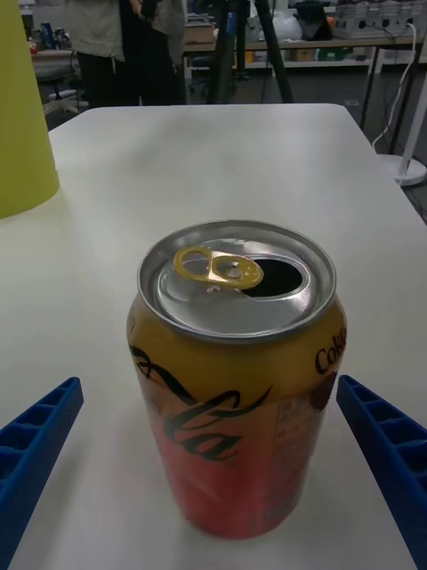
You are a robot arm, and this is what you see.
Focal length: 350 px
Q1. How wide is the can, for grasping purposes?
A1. 58 mm

